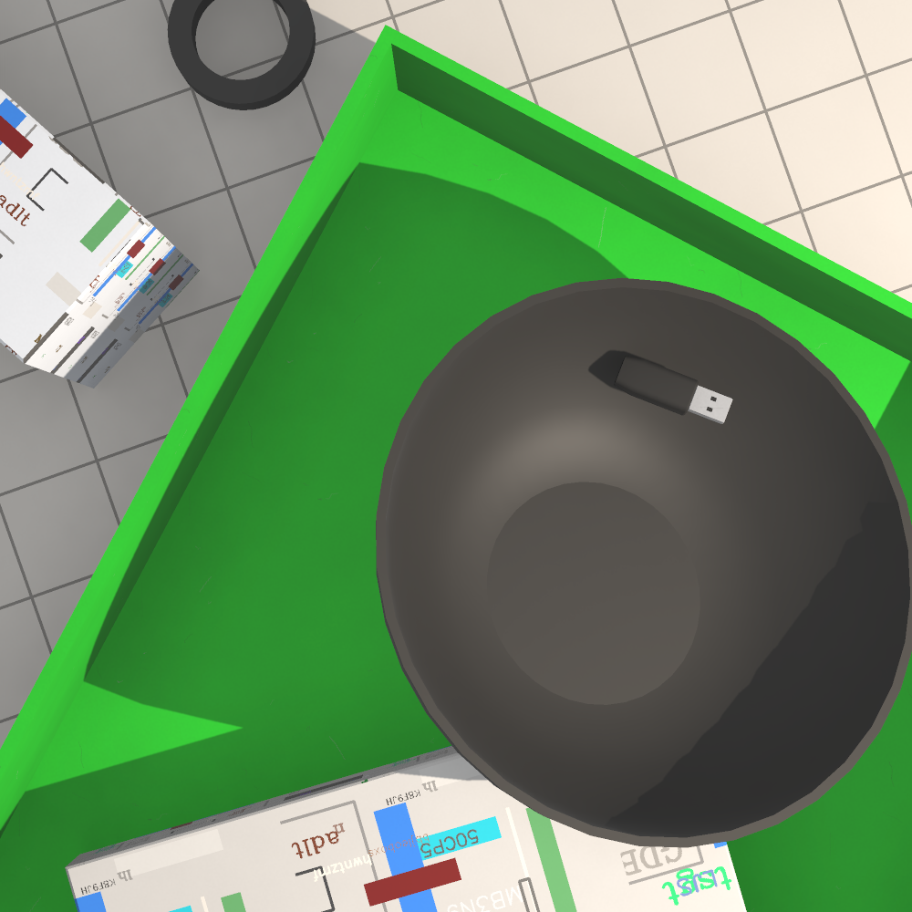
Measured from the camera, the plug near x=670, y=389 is 1130mm away.
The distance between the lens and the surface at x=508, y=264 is 1195mm.
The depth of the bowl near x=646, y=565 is 1150mm.
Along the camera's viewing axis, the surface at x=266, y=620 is 1193mm out.
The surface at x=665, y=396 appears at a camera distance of 1130mm.
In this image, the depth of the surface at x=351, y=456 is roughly 1194mm.
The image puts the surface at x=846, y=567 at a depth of 1142mm.
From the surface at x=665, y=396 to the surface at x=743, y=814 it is 133mm.
